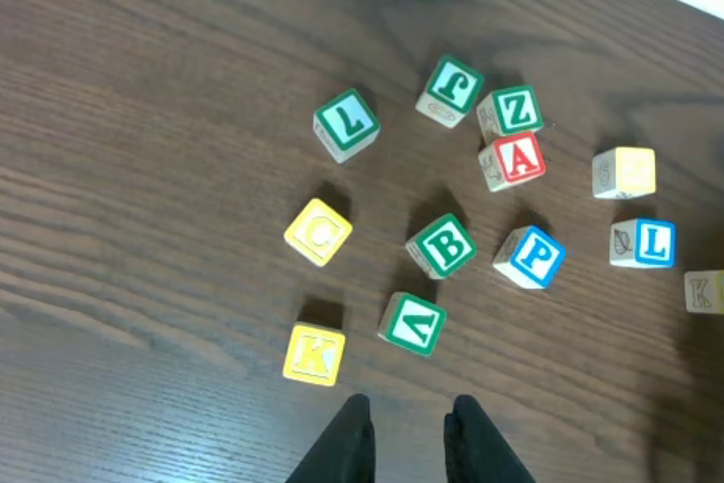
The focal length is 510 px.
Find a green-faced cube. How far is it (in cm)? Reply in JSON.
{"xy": [345, 123], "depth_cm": 30.6}
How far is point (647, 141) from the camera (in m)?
0.382
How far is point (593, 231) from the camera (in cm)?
36.7
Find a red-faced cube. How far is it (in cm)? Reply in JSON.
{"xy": [513, 162], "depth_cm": 32.6}
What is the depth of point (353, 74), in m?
0.340
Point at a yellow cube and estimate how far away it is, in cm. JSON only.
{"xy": [317, 232], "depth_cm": 29.7}
